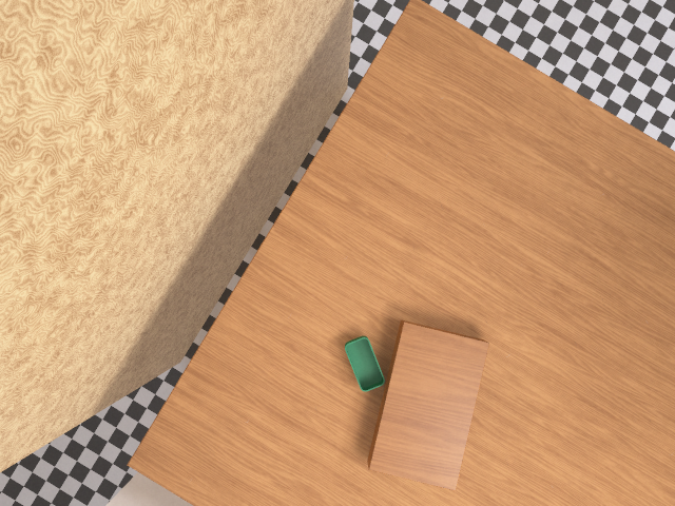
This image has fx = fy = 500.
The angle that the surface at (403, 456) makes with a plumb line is 90 degrees.
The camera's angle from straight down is 2 degrees.
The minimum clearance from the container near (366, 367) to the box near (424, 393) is 0.6 cm.
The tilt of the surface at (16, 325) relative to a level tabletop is 90 degrees.
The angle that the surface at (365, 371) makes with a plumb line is 90 degrees.
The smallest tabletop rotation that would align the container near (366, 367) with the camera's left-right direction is 68 degrees.
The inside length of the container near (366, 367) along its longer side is 8.3 cm.
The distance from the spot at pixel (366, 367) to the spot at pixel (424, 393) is 10.8 cm.
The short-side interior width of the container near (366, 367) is 4.0 cm.
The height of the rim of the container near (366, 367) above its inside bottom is 2.1 cm.
